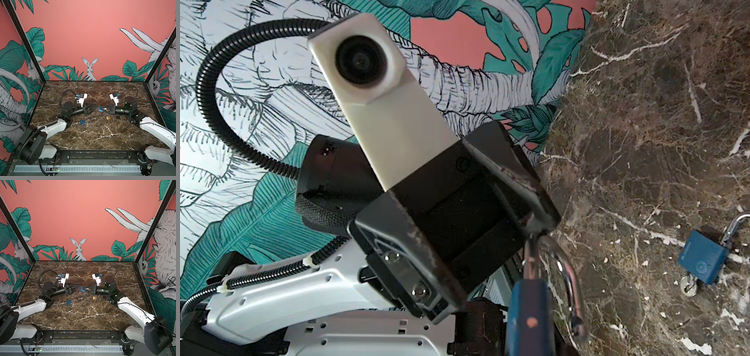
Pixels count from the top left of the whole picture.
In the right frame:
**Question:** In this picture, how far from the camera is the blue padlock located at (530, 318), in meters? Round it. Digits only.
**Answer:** 0.09

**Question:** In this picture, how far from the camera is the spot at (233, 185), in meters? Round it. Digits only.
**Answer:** 0.69

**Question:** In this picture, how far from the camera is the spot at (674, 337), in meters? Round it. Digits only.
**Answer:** 0.29

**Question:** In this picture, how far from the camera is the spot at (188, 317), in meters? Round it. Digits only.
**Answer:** 0.38

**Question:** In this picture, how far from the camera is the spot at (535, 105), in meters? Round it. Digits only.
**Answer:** 0.72

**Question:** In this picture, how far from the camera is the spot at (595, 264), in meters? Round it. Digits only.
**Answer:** 0.43

